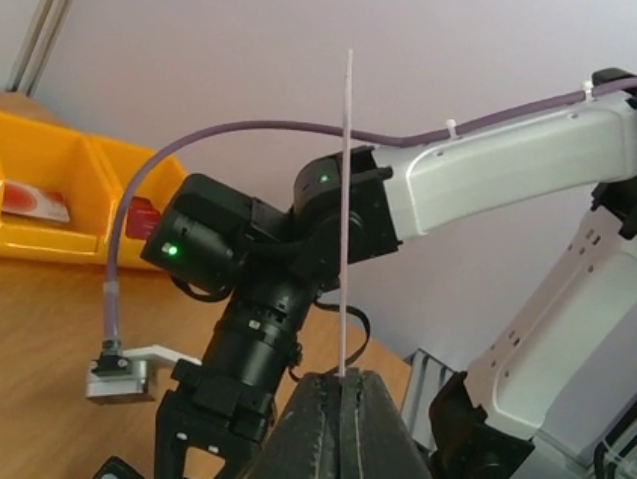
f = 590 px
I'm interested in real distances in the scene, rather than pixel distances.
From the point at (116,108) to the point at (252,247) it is 57.7 centimetres.
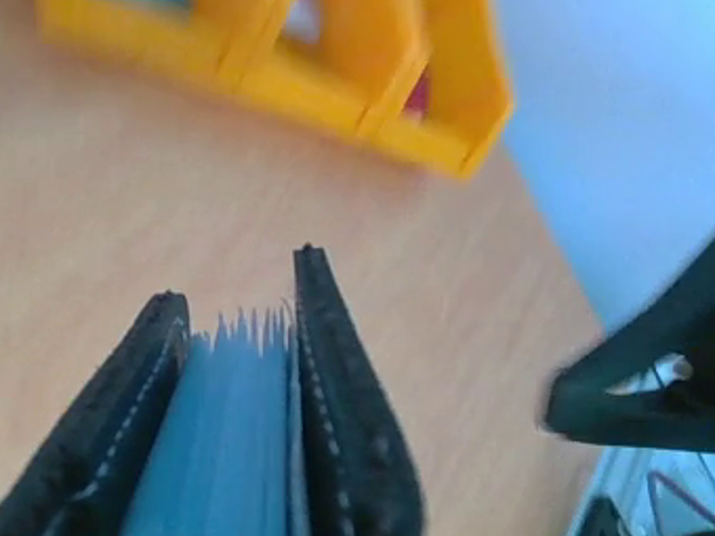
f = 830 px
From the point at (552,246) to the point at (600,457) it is 19.7 centimetres.
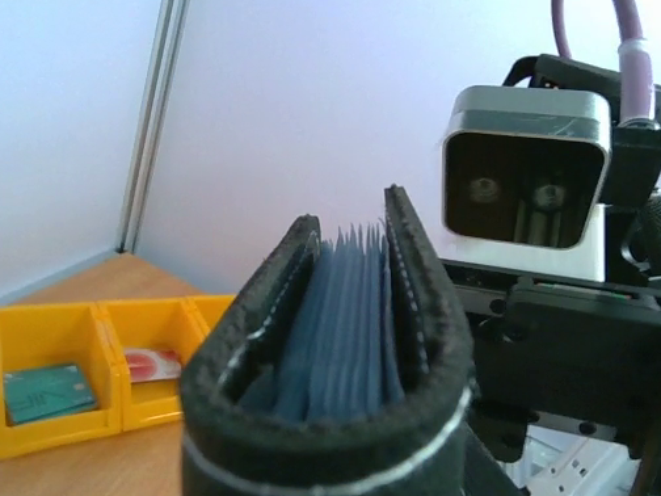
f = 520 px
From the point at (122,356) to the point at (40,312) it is 12.3 centimetres.
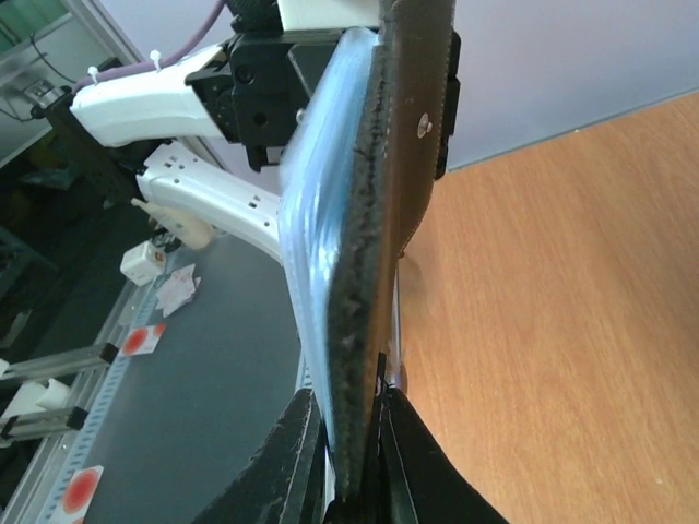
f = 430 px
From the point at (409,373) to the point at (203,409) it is 28.0 centimetres.
